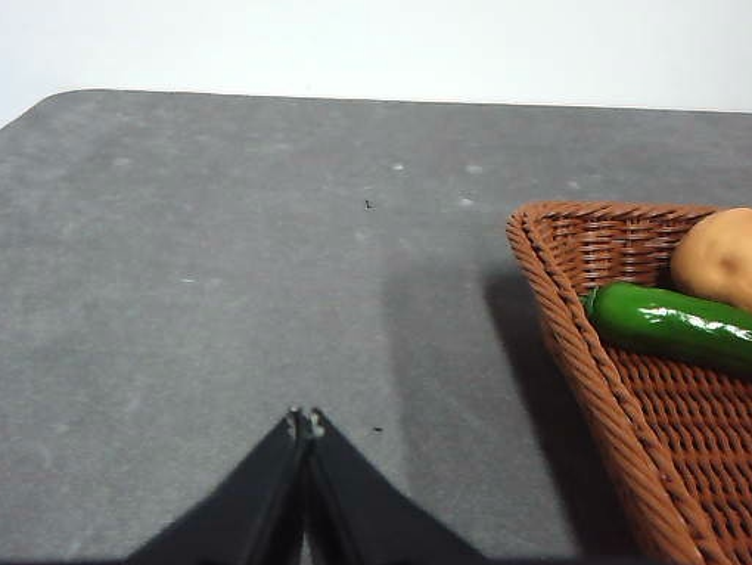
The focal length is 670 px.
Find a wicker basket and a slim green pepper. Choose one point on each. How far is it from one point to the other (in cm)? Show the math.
Wicker basket: at (679, 428), depth ≈ 30.1 cm
Slim green pepper: at (652, 320), depth ≈ 32.9 cm
Offset across the image ≈ 4.7 cm
Depth offset = 32.9 - 30.1 = 2.8 cm
Straight-line distance = √(offset across the image² + depth offset²) = √(4.7² + 2.8²) = 5.5 cm
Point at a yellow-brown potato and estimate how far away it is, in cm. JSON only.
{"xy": [717, 264], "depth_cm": 32.8}
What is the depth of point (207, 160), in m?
0.594
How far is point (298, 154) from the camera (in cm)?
60.9
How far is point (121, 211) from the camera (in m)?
0.502
